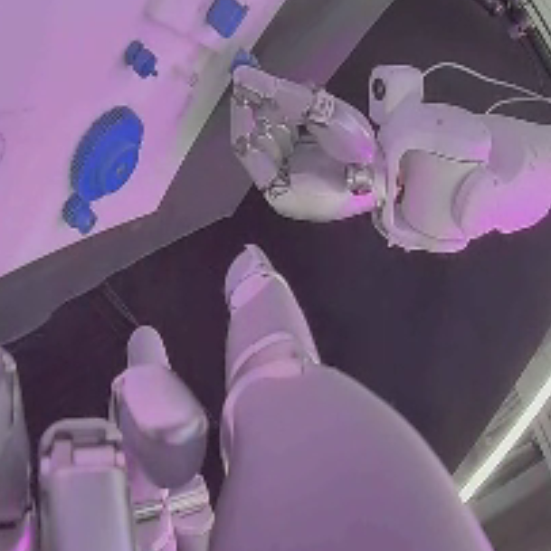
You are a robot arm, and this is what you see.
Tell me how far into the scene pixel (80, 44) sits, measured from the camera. 16.7 centimeters.
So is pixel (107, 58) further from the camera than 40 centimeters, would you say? No.
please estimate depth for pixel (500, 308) 117.0 centimeters.
